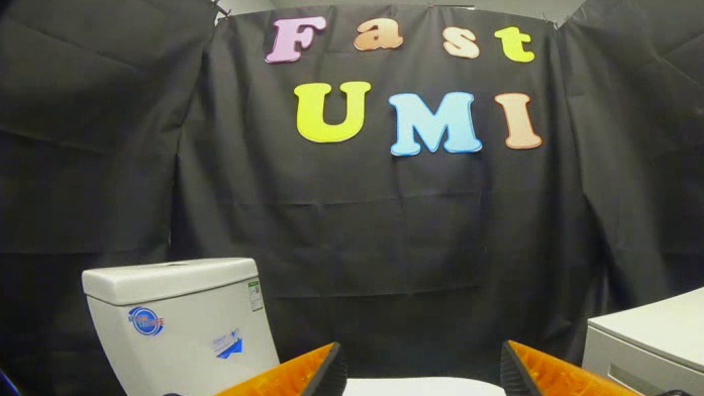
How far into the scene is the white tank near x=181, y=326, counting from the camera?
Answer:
Approx. 397 millimetres.
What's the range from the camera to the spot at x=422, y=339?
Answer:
Approx. 1009 millimetres.
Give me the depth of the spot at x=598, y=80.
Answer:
Approx. 909 millimetres.
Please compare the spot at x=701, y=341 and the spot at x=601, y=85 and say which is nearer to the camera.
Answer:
The spot at x=701, y=341.
